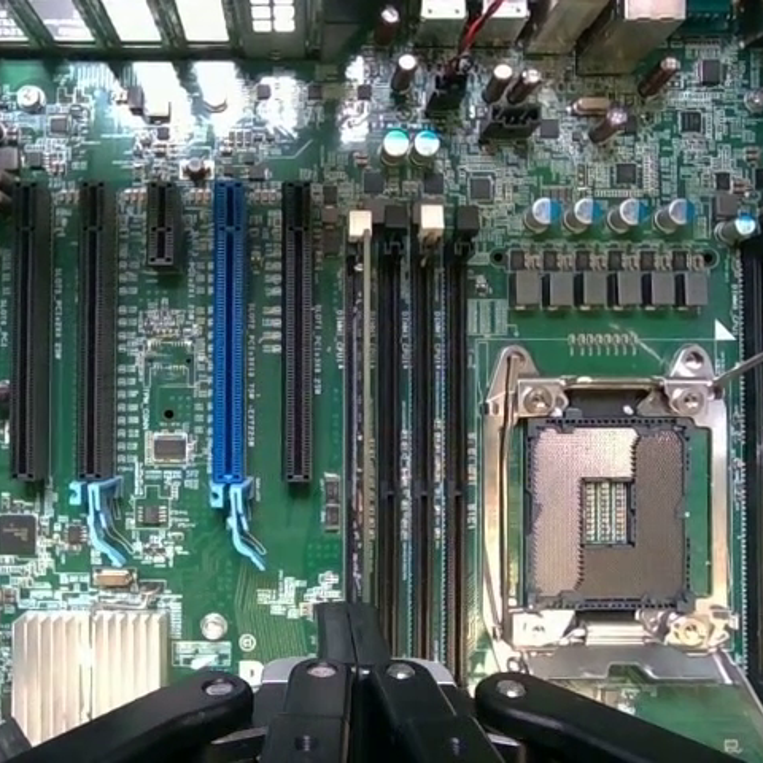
gripper opening for the CPU socket - 7.8 centimetres.
